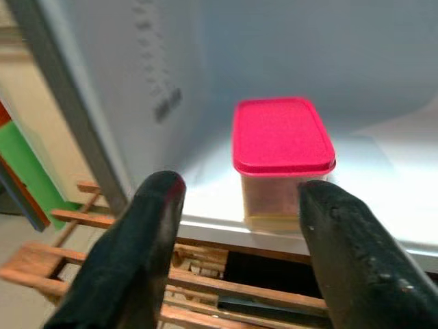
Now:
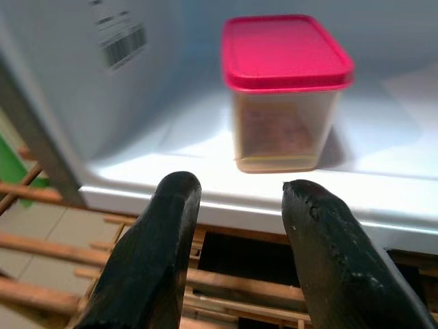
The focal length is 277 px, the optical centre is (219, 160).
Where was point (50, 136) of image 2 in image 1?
[118, 177]
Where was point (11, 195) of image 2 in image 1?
[73, 222]
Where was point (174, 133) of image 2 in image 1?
[203, 172]
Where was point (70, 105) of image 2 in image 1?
[132, 155]
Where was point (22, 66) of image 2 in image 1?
[108, 132]
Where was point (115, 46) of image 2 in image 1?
[161, 108]
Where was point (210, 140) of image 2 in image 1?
[232, 178]
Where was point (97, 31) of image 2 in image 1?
[150, 100]
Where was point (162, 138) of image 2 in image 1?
[195, 177]
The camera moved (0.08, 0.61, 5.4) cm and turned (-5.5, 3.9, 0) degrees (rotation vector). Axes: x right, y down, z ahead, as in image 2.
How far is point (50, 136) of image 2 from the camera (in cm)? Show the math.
Same point in image 1: (118, 177)
Lens distortion: small
With the camera's turn undone = (118, 177) rotated by (5.5, -3.9, 0) degrees = (96, 150)
Disparity in x = 96 − 50 = 46 px
Pixels from centre = 96 − 219 = -123 px
Depth = (focal length × move right − pixels from centre × move ahead) / disparity = (277 × 0.08 − (-123) × 5.4) / 46 = (22.16 − (-664.2)) / 46 = 686.36 / 46 = 14.9 cm
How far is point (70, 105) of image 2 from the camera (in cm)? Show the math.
Same point in image 1: (132, 155)
Lens distortion: small
With the camera's turn undone = (132, 155) rotated by (5.5, -3.9, 0) degrees = (110, 128)
Disparity in x = 110 − 70 = 40 px
Pixels from centre = 110 − 219 = -109 px
Depth = (focal length × move right − pixels from centre × move ahead) / disparity = (277 × 0.08 − (-109) × 5.4) / 40 = (22.16 − (-588.6)) / 40 = 610.76 / 40 = 15.3 cm
